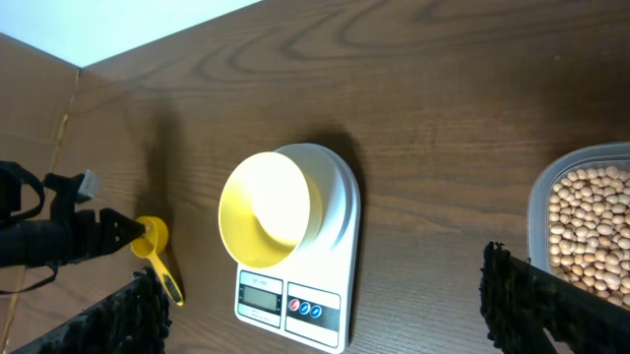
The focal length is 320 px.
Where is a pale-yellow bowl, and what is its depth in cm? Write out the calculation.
Position in the image: (270, 205)
Edges: (239, 165), (292, 252)
Size in the image = √((292 − 239)² + (252 − 165)²) = 102 px
Actual size ≈ 11.0 cm
Depth = focal length × actual size / size in the image = 320 × 11.0 / 102 = 34.5 cm
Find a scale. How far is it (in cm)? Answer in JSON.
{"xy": [293, 295], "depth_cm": 35.5}
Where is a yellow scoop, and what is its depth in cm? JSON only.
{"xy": [148, 246], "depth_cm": 49.8}
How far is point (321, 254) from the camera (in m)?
0.334
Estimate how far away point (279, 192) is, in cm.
35.8
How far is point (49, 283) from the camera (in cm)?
69.4
